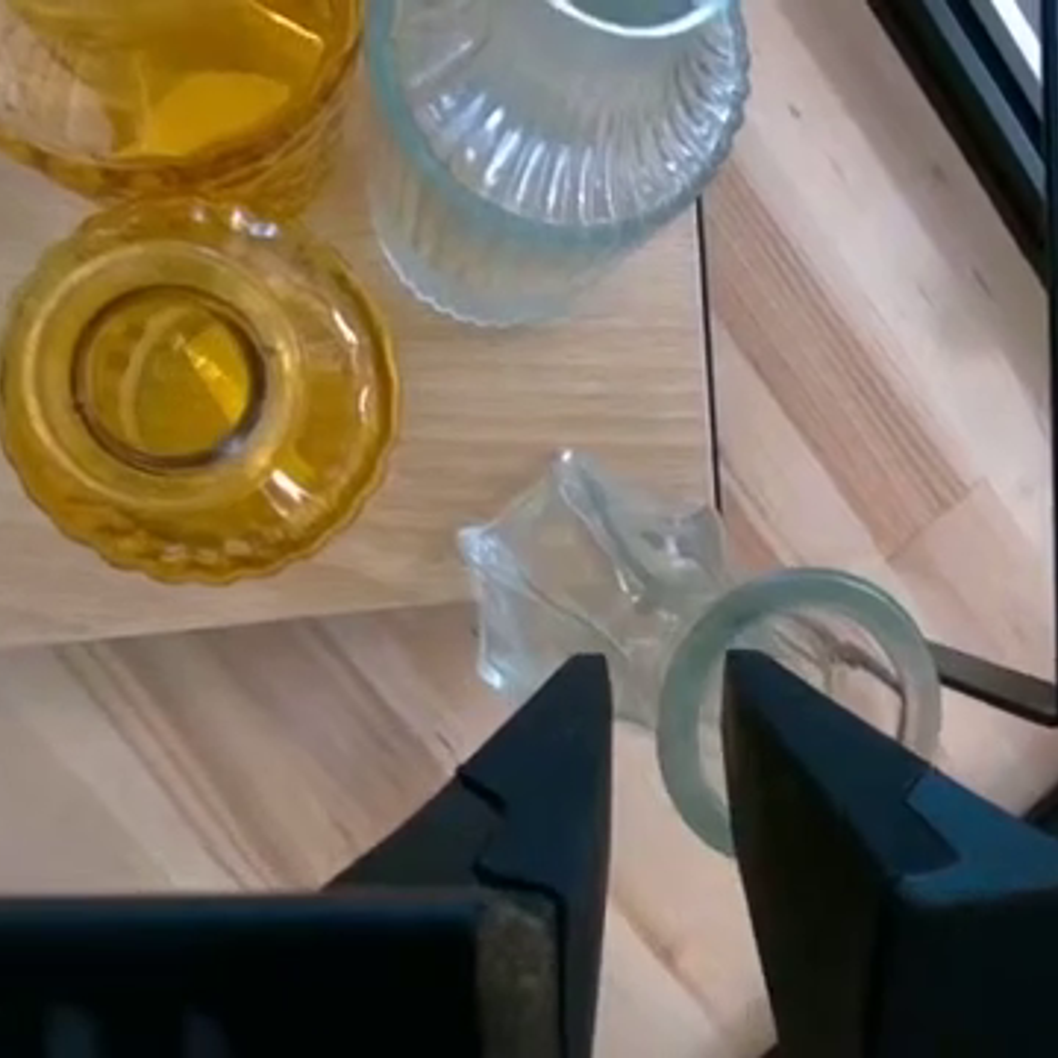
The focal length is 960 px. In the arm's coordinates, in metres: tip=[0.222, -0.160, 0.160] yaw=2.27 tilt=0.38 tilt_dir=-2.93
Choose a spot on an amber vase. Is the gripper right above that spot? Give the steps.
Amber vase: at (157, 98)
Spot straight below the gripper: (506, 575)
Offset right in the picture ≈ -0.064 m
Offset up in the picture ≈ 0.078 m
Picture right, in the arm's axes = (cos(yaw), sin(yaw)) = (cos(2.27), sin(2.27)) = (-0.644, 0.765)
Picture up, in the arm's axes = (-sin(yaw), cos(yaw)) = (-0.765, -0.644)
Move = offset right · picture right + offset up · picture up = -0.064 · (-0.644, 0.765) + 0.078 · (-0.765, -0.644) = (-0.018, -0.099) m
Goal = tip + move = (0.222, -0.160) + (-0.018, -0.099) = (0.204, -0.259) m
Distance to move = √((-0.018)² + (-0.099)²) = 0.101 m
Lined up (within 0.02 m)? 0.101 ≥ 0.02, so no
